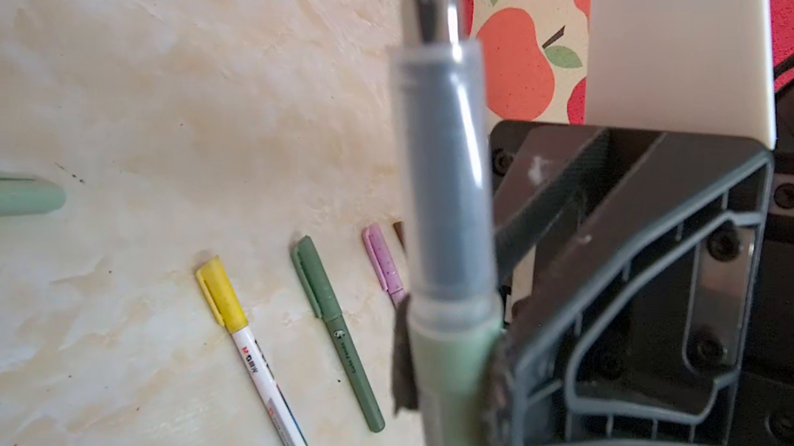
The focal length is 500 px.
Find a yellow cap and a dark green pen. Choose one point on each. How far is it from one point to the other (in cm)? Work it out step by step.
Yellow cap: pixel (222, 295), depth ≈ 28.1 cm
Dark green pen: pixel (339, 343), depth ≈ 34.7 cm
Gap in the image plane ≈ 6.4 cm
Depth gap = 34.7 - 28.1 = 6.6 cm
Straight-line distance = sqrt(gap in the image plane^2 + depth gap^2) = sqrt(6.4^2 + 6.6^2) = 9.2 cm
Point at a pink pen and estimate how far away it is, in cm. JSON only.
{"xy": [383, 268], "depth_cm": 42.2}
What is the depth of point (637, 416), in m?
0.091
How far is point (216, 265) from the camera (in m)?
0.283
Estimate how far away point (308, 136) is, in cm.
41.5
